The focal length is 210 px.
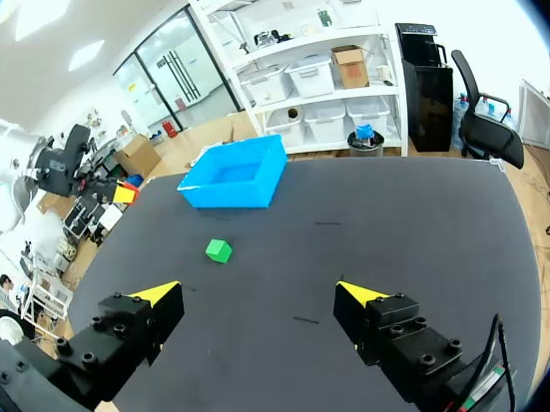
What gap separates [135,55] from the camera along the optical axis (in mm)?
2777

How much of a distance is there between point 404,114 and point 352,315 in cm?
147.8

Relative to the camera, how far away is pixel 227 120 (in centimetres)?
321.3

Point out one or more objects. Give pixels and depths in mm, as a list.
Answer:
- green cube (218, 249): 347 mm

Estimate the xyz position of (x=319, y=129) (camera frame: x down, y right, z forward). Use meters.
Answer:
(-0.569, 0.334, 1.469)

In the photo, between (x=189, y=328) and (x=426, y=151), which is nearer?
(x=189, y=328)

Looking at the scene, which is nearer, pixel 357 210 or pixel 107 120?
pixel 357 210

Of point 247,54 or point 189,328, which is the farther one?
point 247,54

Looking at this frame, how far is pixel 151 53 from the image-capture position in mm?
2777

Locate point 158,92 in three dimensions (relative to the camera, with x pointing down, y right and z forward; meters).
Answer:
(-2.386, -2.382, 3.418)

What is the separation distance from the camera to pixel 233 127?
2852 millimetres

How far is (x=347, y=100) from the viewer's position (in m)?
1.410

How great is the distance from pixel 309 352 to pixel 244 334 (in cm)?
9.7

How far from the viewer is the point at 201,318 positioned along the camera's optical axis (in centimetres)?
29.2

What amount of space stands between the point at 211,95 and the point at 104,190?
12.596ft

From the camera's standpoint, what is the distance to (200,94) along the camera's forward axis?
339.5 centimetres

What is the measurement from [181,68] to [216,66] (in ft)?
2.523

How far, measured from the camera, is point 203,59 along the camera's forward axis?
2.856m
